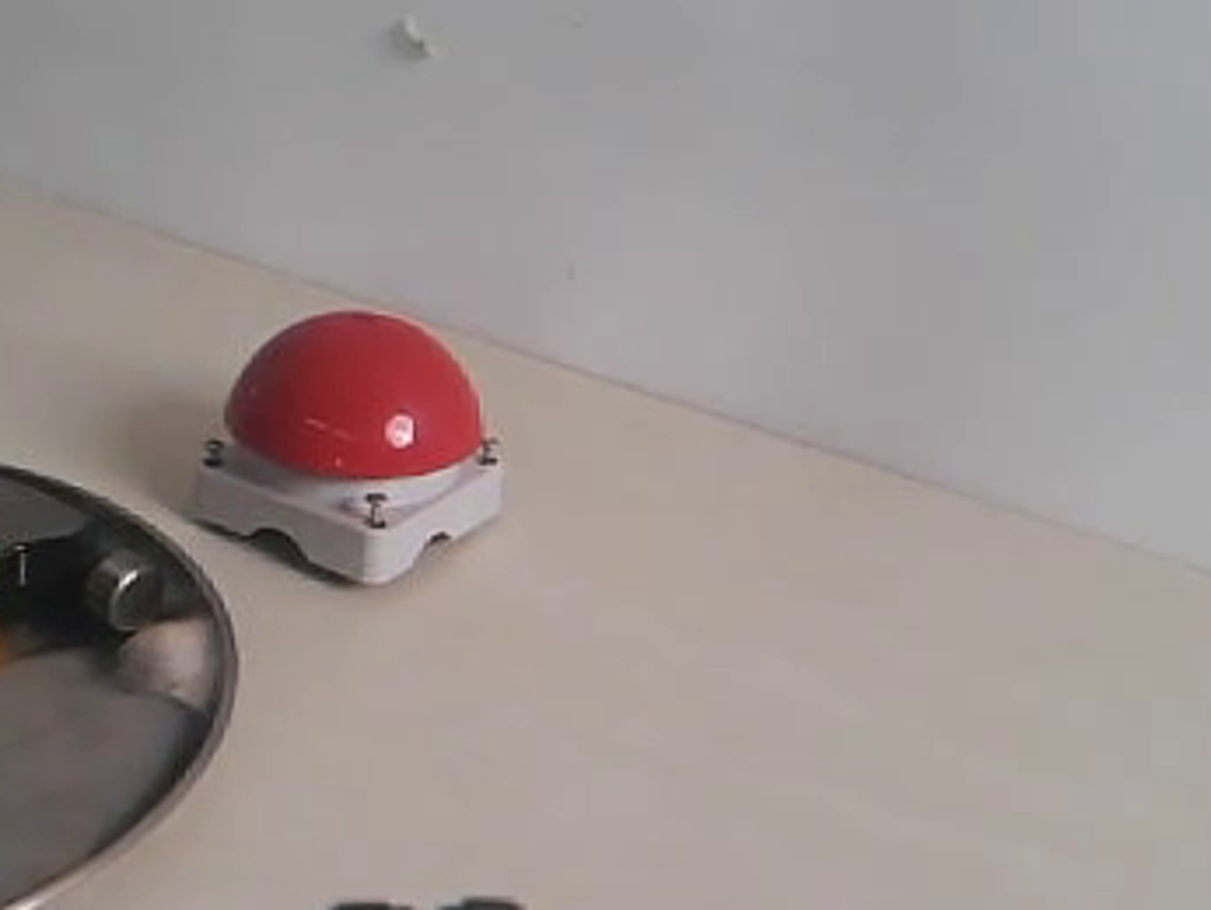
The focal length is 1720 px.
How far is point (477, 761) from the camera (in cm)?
52.2
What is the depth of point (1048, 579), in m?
0.642
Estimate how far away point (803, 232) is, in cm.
68.4
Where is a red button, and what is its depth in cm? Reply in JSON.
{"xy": [358, 397], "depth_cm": 58.3}
